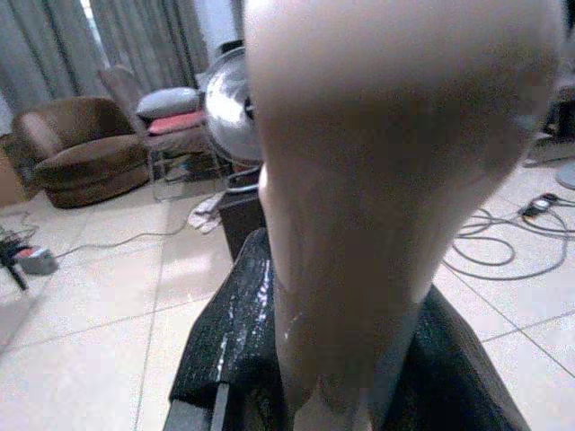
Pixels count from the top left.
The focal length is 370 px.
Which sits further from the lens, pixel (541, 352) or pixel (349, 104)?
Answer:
Pixel (541, 352).
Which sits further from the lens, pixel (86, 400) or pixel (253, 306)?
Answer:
Pixel (86, 400).
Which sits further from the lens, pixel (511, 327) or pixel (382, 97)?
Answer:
Pixel (511, 327).
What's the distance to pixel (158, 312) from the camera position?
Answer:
Approximately 125.7 cm.
